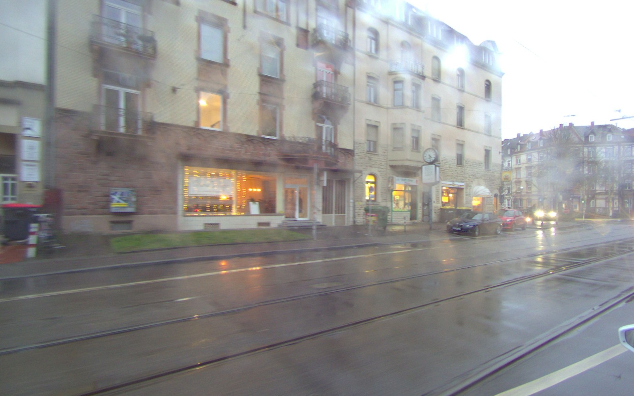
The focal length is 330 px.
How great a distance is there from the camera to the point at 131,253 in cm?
970

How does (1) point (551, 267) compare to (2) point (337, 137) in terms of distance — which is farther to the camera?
(2) point (337, 137)

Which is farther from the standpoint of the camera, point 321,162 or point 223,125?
point 321,162

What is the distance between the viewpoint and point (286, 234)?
13964 mm

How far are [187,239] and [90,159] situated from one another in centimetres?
649

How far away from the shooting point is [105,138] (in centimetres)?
1437

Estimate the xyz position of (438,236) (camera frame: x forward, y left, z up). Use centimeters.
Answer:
(1798, -660, -190)

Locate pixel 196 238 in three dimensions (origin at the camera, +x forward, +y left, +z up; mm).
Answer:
(11881, 4486, -1338)

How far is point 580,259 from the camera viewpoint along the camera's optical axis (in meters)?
9.35

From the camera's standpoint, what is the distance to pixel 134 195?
1500 centimetres

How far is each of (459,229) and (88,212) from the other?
19.3 metres

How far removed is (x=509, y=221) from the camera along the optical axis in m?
23.5

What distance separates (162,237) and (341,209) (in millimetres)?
12845

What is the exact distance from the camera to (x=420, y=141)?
25513 millimetres

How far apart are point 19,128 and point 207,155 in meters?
6.99

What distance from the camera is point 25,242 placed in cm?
997

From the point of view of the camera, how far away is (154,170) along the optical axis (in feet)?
50.7

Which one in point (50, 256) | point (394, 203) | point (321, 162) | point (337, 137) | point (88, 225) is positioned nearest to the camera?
point (50, 256)

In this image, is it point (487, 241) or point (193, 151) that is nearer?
point (487, 241)

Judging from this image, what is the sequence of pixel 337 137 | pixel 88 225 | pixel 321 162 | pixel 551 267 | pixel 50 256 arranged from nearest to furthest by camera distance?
pixel 551 267 < pixel 50 256 < pixel 88 225 < pixel 321 162 < pixel 337 137

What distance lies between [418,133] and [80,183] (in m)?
21.7

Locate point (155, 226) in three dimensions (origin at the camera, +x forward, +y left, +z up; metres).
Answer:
(15.43, 7.81, -1.21)

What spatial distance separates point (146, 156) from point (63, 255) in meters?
7.07
